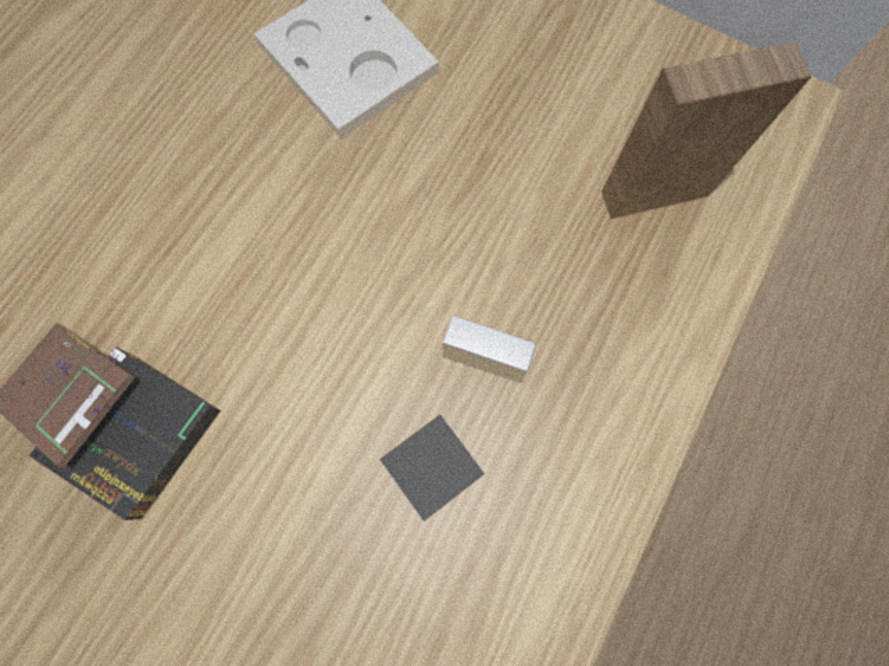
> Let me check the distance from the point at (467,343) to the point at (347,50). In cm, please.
31.0 cm.
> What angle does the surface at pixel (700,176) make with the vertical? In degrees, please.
0°.
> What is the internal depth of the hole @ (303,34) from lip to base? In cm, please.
0.7 cm.
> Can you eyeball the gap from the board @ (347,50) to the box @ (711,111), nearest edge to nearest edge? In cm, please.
19.3 cm.
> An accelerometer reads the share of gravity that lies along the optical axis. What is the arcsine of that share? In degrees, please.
75°.
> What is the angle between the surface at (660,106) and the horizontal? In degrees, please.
90°.
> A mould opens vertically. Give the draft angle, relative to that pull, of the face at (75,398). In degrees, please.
68°.
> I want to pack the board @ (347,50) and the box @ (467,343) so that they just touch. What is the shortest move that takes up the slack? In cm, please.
20.9 cm.
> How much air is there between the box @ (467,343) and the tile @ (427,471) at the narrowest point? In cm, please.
4.6 cm.
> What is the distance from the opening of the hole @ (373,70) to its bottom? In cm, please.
1.4 cm.
